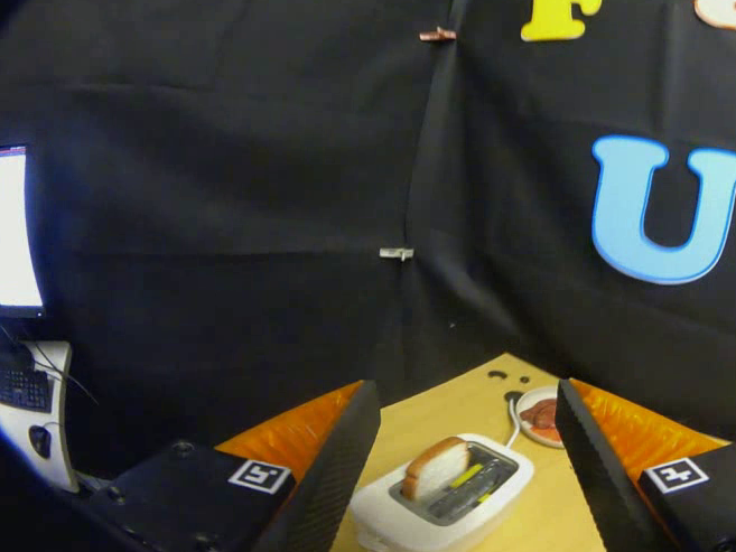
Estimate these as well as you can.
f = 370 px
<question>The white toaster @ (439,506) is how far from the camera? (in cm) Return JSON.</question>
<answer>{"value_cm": 31}</answer>
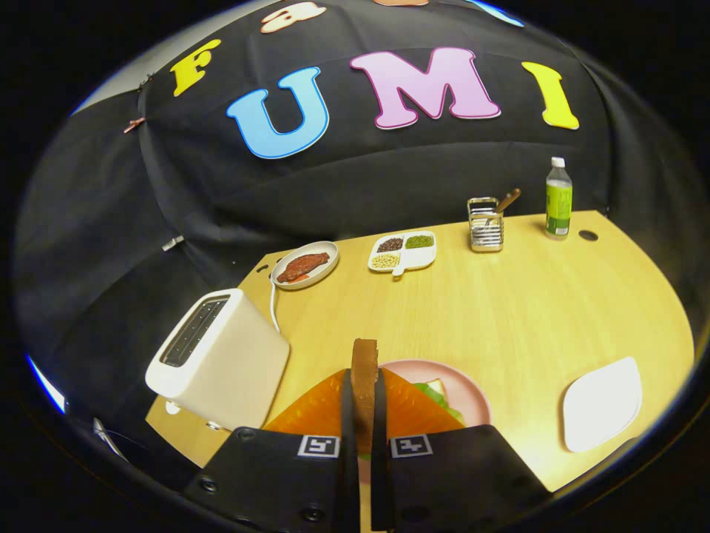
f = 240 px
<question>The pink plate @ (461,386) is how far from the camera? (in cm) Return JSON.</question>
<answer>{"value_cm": 23}</answer>
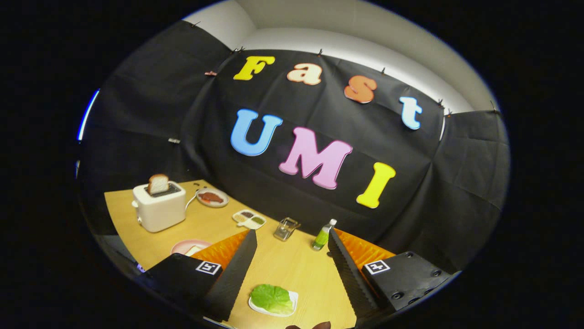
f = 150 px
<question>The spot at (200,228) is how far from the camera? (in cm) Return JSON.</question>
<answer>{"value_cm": 50}</answer>
